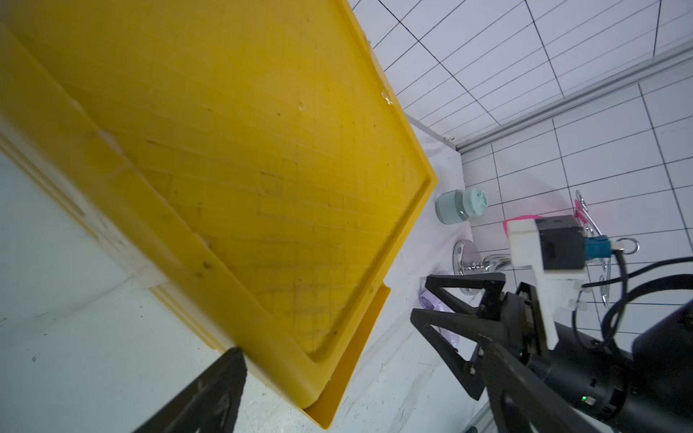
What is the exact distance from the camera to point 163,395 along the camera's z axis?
23.4 cm

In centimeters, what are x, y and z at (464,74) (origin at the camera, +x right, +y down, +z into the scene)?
(23.7, -29.7, 54.1)

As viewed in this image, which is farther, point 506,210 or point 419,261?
point 506,210

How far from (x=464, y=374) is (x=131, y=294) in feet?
1.033

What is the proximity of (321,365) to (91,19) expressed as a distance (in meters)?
0.149

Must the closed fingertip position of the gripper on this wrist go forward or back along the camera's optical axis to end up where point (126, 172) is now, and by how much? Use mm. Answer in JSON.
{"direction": "back", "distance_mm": 19}

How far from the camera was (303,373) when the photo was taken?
0.346ft

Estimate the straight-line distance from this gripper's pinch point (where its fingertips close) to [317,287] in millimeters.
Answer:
38

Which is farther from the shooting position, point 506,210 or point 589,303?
point 506,210

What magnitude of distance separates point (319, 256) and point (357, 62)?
13.4 centimetres

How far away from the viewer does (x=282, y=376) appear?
3.98 inches

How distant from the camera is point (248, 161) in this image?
4.34 inches

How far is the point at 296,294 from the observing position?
0.114 meters

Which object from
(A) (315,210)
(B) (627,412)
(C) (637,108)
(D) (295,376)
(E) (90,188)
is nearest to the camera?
(E) (90,188)

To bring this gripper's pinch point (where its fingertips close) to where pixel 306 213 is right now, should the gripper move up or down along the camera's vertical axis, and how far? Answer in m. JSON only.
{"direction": "up", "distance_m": 0.052}

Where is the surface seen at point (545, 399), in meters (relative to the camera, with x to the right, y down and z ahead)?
(0.052, 0.047, 0.067)

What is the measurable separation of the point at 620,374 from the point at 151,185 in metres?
0.311

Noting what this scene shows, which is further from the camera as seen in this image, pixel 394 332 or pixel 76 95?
pixel 394 332

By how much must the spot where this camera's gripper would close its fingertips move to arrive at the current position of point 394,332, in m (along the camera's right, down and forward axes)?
(0.070, 0.155, 0.366)

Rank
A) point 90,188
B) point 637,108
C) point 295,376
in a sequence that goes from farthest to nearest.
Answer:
point 637,108, point 295,376, point 90,188

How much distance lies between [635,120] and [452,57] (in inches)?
18.12

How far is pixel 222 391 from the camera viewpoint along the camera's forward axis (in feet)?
0.266

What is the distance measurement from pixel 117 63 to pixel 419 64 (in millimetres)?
539

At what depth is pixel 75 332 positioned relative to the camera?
205mm

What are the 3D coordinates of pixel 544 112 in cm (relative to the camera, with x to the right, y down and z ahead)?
(51.1, -27.1, 66.9)

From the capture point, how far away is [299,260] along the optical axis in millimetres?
119

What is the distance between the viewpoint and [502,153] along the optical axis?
75.8 cm
